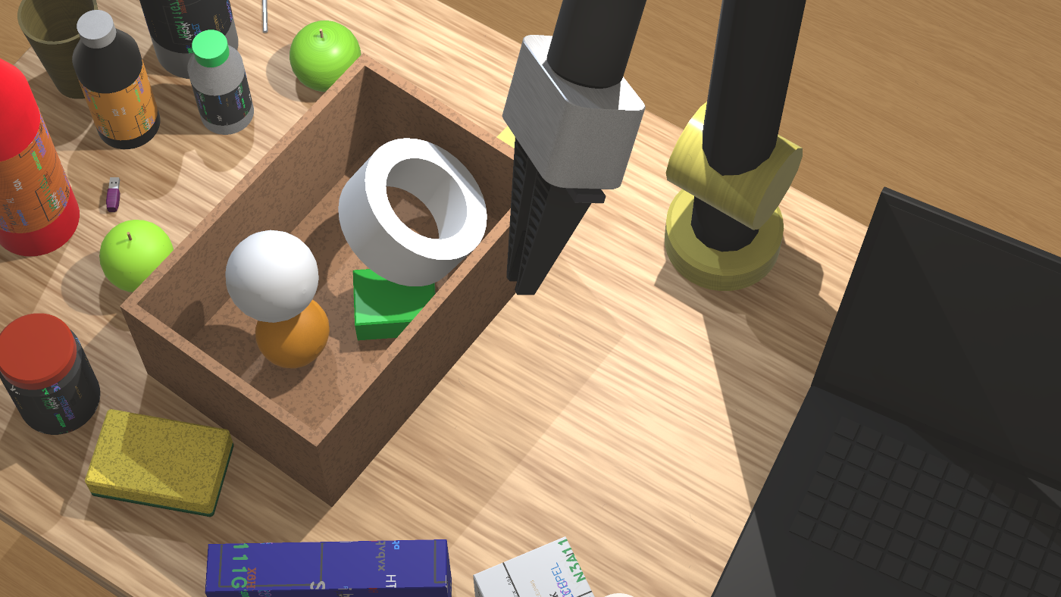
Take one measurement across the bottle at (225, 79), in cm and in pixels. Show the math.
Physical size ≈ 4.7 cm
Endpoints: (193, 88), (245, 75)
Size in the image = √((245 − 193)² + (88 − 75)²) = 54 px
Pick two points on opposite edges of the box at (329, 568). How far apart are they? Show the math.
Physical size ≈ 18.1 cm
Endpoints: (207, 568), (449, 568)
Size in the image = 449 − 207 = 242 px
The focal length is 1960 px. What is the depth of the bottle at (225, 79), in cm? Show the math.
Distance from the camera = focal length × physical size / size in the image = 1960 × 4.7 / 54 = 170.6 cm
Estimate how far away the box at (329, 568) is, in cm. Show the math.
Distance from the camera = focal length × physical size / size in the image = 1960 × 18.1 / 242 = 146.6 cm
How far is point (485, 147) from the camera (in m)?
1.60
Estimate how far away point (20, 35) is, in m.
2.82
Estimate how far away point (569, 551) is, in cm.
142.2
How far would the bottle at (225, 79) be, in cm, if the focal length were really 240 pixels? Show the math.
Distance from the camera = focal length × physical size / size in the image = 240 × 4.7 / 54 = 20.9 cm
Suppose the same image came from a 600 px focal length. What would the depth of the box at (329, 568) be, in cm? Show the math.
Distance from the camera = focal length × physical size / size in the image = 600 × 18.1 / 242 = 44.9 cm
